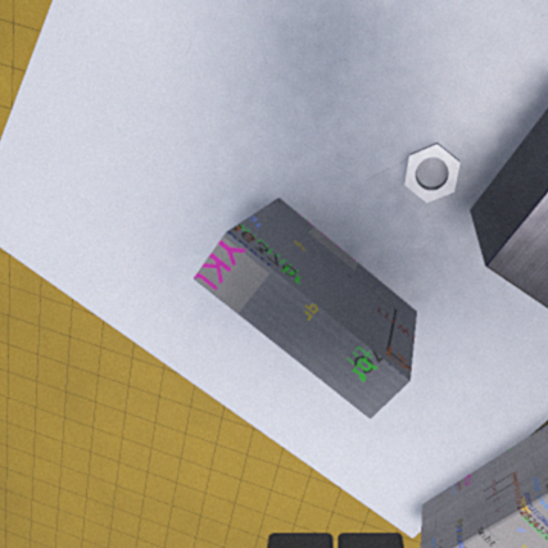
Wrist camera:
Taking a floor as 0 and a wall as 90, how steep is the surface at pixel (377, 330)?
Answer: 90°
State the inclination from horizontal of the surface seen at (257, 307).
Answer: 0°
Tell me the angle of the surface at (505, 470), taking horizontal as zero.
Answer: 90°
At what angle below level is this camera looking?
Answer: 66°
